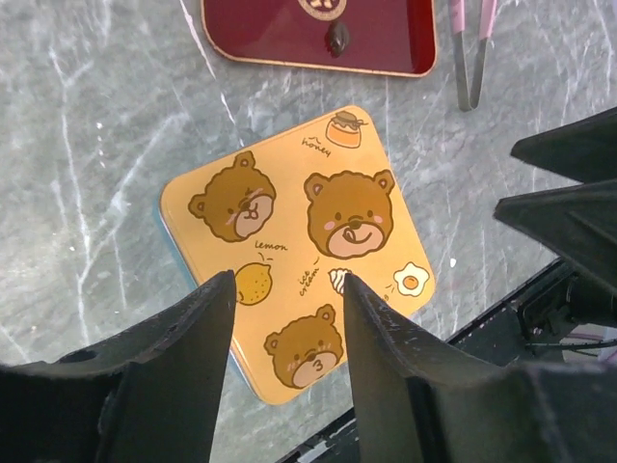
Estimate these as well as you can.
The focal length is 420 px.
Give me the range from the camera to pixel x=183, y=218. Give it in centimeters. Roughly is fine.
28

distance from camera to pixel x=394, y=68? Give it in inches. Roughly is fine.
17

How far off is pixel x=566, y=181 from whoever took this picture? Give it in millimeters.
544

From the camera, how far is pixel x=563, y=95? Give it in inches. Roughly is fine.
21

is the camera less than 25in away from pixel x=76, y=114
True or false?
True.

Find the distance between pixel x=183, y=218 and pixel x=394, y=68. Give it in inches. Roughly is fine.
11

